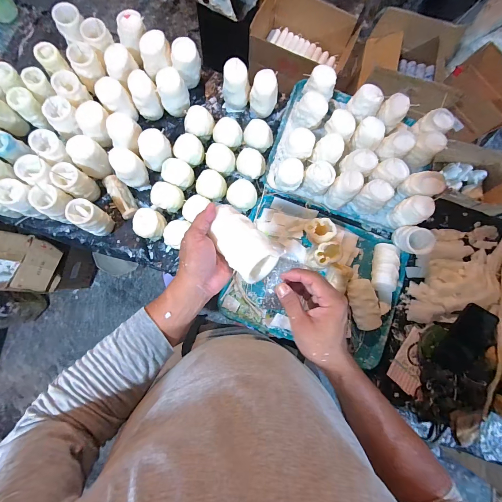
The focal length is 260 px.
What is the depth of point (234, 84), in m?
0.654
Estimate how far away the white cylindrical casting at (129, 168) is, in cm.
63.5
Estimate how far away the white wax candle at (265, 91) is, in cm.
68.5
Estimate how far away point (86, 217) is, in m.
0.580
